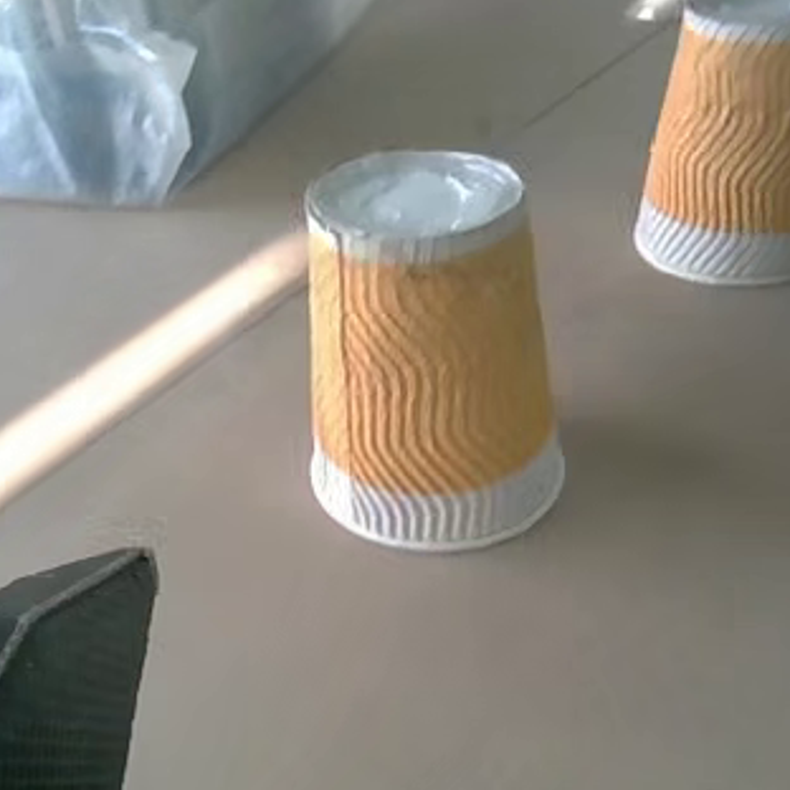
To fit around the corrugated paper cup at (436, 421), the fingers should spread 6.1 cm.
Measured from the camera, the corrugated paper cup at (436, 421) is 25.1 cm away.
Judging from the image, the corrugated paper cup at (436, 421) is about 10.2 cm long.
